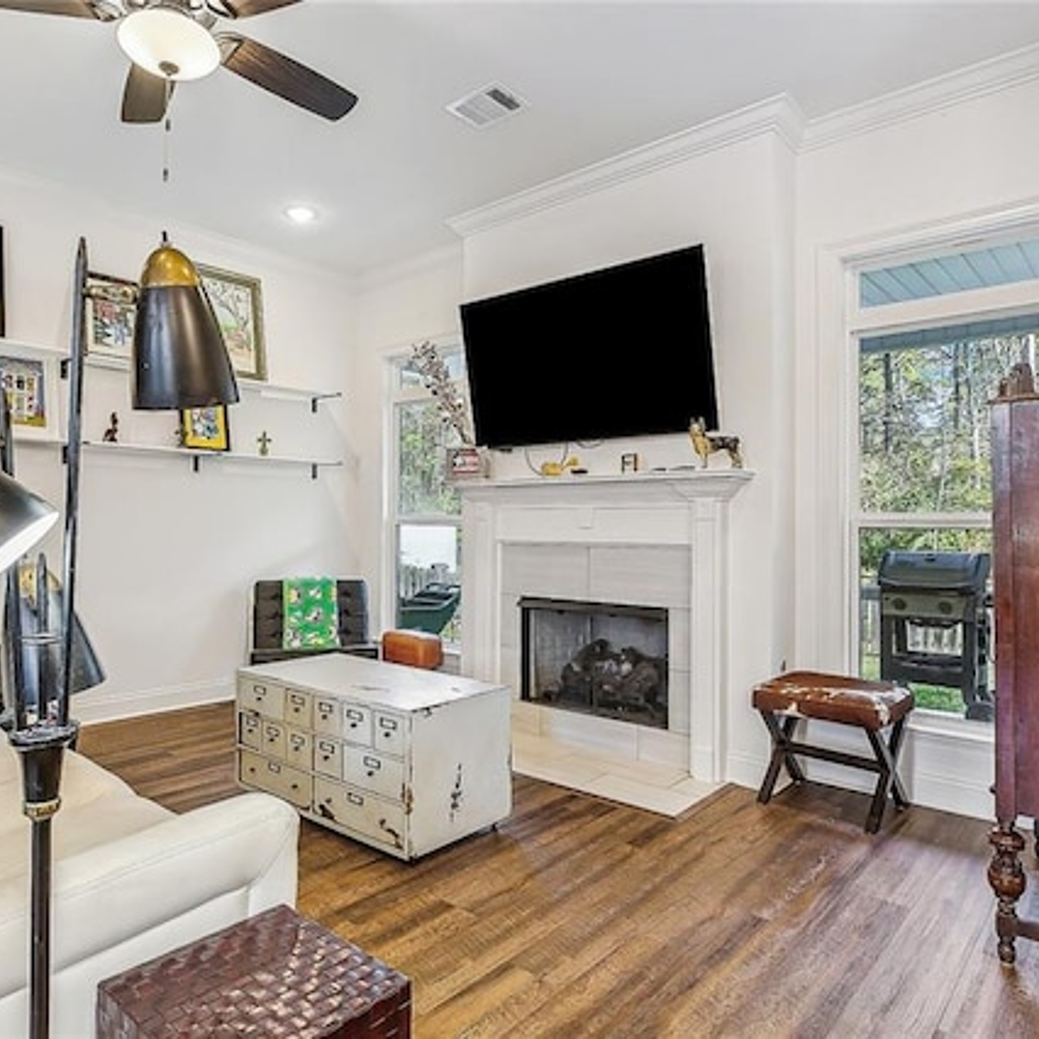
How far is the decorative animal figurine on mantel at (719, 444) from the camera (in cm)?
356.2
